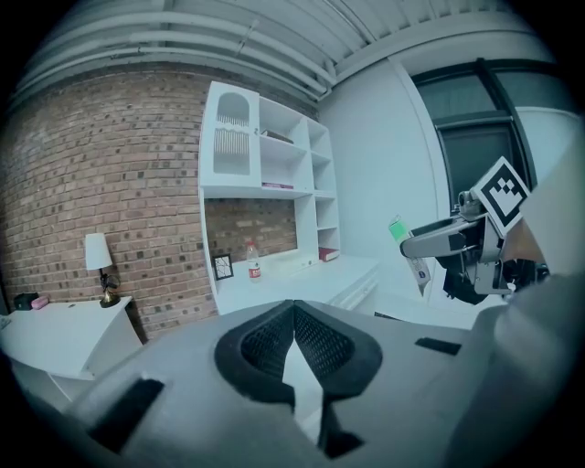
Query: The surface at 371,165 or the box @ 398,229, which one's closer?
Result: The box @ 398,229
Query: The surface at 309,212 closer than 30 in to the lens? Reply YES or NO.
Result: NO
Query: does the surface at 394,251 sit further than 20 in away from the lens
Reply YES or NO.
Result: YES
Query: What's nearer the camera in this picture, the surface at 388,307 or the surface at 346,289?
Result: The surface at 346,289
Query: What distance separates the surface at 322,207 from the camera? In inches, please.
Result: 49.4 in
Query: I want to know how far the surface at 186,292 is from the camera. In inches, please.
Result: 28.4 in
